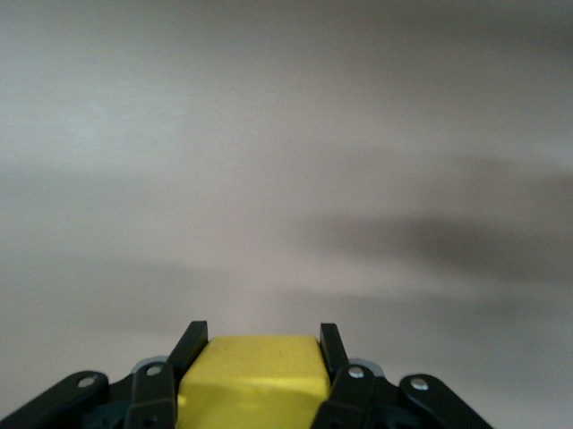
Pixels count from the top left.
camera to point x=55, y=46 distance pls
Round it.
It's about 26 cm away.
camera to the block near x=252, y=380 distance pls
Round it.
It's about 12 cm away.
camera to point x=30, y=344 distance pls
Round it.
It's about 29 cm away.
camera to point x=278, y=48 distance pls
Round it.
It's about 26 cm away.
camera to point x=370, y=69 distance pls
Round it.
It's about 26 cm away.
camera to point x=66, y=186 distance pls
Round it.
It's about 27 cm away.
